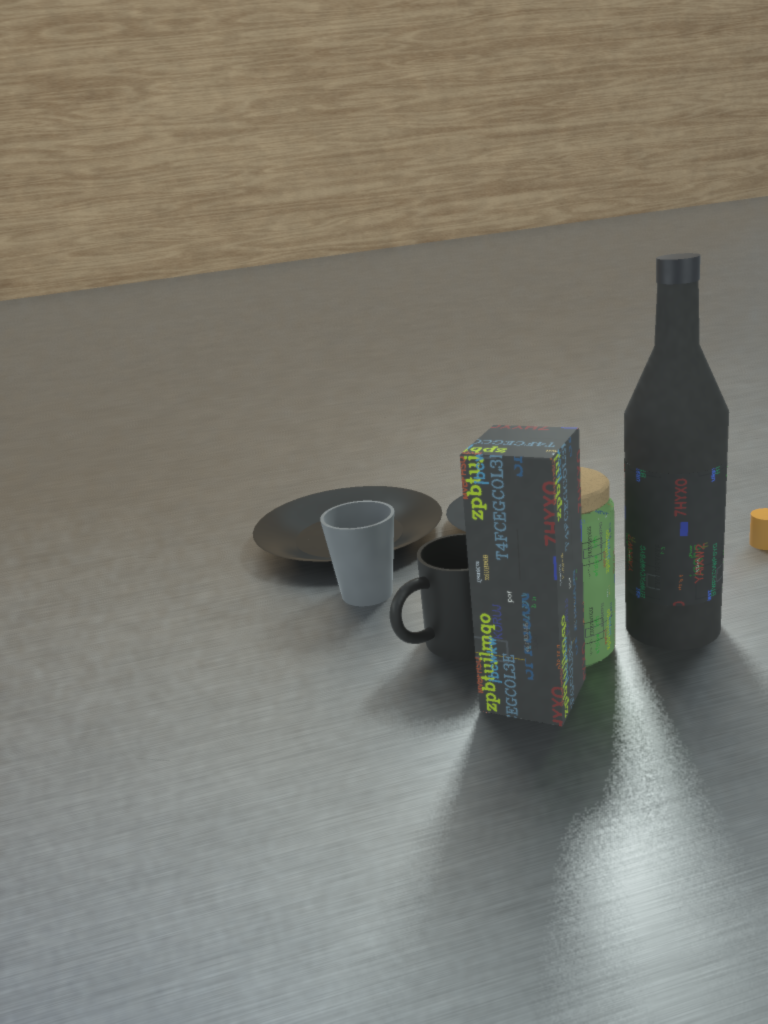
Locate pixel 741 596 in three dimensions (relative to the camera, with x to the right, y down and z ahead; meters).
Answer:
(0.313, 0.074, 0.779)

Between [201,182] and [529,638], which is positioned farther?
[201,182]

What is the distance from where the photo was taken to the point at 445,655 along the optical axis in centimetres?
73.5

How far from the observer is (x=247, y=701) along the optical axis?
2.325 feet

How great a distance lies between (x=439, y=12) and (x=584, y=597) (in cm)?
372.4

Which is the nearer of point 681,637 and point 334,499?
point 681,637

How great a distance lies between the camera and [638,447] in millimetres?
668

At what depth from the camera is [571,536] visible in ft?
2.02

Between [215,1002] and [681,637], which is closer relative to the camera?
[215,1002]

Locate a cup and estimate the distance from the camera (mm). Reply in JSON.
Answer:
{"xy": [361, 550], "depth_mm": 808}

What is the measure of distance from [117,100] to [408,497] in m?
3.16

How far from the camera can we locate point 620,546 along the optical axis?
89.8cm

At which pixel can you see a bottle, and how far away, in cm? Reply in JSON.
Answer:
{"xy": [675, 476], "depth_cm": 65.7}

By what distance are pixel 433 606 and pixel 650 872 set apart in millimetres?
277

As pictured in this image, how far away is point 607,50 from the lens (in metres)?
3.94

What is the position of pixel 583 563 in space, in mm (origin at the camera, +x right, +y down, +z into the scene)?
(148, 38, 661)

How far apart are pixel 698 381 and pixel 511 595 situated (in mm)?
209

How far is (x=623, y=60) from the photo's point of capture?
13.020 feet

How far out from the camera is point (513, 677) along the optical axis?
25.07 inches
